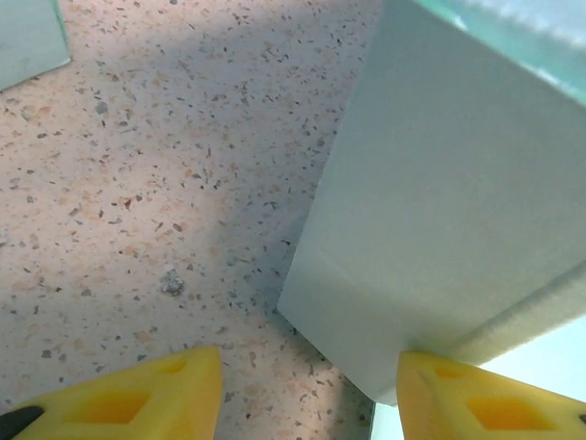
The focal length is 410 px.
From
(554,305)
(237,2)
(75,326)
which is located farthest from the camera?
(237,2)

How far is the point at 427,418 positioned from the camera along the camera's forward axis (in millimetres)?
72

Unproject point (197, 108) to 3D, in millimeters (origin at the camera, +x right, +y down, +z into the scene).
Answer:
(-38, -44, 162)

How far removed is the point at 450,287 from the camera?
0.238 ft

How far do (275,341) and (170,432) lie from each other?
7.6 cm

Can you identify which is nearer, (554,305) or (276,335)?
(554,305)

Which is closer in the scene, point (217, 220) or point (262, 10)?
point (217, 220)

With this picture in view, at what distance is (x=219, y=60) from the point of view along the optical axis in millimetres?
173

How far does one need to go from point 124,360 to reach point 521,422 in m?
0.107

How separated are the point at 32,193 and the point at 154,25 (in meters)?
0.086

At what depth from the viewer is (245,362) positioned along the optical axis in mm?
133

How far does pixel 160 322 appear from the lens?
13.1cm

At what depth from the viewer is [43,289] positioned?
0.411ft

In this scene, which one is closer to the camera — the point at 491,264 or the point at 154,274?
the point at 491,264

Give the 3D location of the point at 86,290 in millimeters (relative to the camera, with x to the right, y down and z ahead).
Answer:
(-65, 22, 128)

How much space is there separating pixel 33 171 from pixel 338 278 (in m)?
0.110

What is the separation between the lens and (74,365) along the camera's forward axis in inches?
4.74

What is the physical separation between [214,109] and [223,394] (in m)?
0.106

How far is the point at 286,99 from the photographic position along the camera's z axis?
175 mm

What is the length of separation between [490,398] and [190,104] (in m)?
0.142

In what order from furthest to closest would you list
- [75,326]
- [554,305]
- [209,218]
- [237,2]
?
[237,2]
[209,218]
[75,326]
[554,305]

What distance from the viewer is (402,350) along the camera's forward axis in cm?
9.7

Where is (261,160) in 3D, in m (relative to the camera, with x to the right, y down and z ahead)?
(-0.012, -0.023, 0.161)
